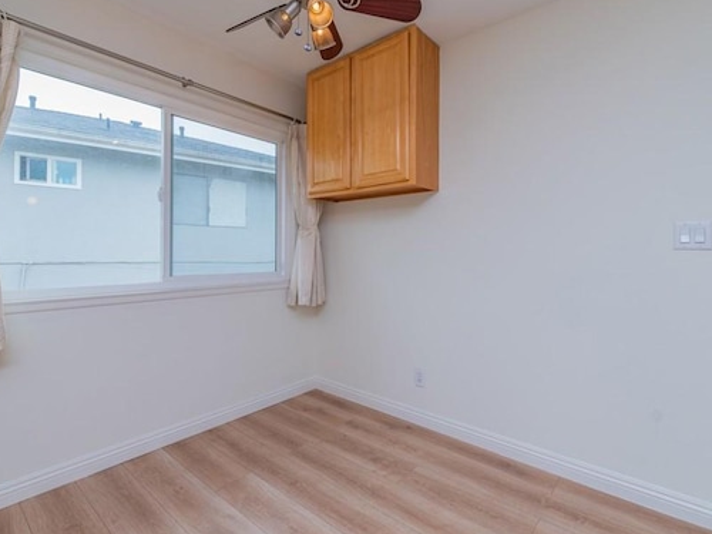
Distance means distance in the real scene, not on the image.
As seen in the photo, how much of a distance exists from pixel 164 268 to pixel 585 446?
262 cm

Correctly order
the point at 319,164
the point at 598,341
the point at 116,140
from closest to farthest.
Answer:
the point at 598,341 → the point at 116,140 → the point at 319,164

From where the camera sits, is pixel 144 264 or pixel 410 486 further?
pixel 144 264

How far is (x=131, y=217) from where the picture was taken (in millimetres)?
2215

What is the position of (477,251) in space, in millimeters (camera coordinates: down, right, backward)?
(-98, 759, -2215)

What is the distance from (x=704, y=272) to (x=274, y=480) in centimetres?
226

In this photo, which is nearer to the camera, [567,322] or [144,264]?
[567,322]

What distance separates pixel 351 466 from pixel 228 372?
1.11 m

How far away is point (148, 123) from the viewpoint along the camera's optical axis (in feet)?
7.47

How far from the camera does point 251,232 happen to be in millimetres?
2839

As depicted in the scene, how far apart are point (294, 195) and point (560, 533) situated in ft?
8.55

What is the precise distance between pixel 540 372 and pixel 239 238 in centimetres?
221

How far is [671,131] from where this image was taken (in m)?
1.56

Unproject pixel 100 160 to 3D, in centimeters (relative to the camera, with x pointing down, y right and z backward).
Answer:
(-60, -144, -209)

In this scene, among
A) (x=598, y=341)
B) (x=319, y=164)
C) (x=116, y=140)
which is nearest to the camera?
(x=598, y=341)

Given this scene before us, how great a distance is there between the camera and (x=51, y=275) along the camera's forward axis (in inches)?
76.0

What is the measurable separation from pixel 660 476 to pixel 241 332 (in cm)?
253

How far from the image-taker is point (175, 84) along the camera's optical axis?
2.31 meters

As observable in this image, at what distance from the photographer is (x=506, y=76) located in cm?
206

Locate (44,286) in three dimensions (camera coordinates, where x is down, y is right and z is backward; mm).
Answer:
(99, -1577, -1910)

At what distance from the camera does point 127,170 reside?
7.22ft

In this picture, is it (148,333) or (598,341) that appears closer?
(598,341)

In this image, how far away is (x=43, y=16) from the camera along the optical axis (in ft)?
6.00
